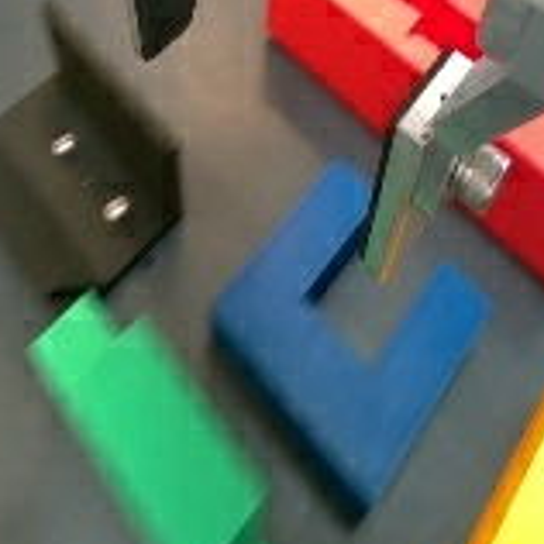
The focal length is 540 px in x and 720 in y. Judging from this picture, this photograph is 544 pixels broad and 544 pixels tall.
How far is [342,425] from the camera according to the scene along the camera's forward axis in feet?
0.794

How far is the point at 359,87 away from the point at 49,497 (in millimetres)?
246

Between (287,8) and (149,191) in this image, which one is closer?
(149,191)

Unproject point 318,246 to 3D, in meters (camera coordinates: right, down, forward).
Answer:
(0.023, -0.010, 0.277)

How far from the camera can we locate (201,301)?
0.293 meters

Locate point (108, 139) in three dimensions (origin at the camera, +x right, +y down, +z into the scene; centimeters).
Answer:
(-10.1, -6.1, 32.3)

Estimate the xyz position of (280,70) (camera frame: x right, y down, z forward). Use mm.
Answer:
(6, -103, 364)

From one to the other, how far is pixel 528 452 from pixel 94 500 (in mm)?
200

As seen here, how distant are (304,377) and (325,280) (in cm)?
5.1

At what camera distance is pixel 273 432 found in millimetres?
270

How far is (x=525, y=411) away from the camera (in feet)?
0.935

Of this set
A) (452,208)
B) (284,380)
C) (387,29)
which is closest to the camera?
(284,380)

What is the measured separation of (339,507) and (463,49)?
229 millimetres

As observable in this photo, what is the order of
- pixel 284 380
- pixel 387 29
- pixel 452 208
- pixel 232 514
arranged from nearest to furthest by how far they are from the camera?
pixel 232 514 < pixel 284 380 < pixel 387 29 < pixel 452 208

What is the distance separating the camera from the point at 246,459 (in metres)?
0.263

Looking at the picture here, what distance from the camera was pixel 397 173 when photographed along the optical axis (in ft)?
0.379

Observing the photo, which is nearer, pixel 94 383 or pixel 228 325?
pixel 94 383

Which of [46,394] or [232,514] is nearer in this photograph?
[232,514]

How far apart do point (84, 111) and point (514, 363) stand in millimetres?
273

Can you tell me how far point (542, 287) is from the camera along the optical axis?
31.4cm

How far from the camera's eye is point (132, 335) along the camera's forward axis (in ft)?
0.576

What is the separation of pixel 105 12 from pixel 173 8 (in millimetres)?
235

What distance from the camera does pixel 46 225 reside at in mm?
284
